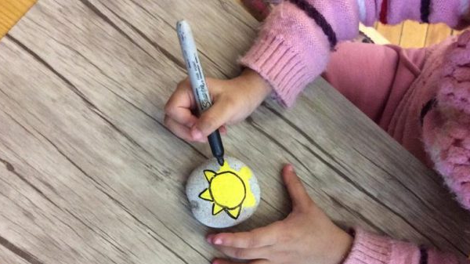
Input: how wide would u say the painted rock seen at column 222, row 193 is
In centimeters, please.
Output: 6.4
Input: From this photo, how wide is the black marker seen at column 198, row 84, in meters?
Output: 0.011
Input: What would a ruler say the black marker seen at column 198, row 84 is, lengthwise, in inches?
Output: 4.9
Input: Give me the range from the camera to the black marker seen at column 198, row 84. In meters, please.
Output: 0.653
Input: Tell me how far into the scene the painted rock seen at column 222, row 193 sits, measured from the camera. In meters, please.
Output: 0.682
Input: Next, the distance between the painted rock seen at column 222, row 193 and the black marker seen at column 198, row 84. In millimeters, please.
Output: 98
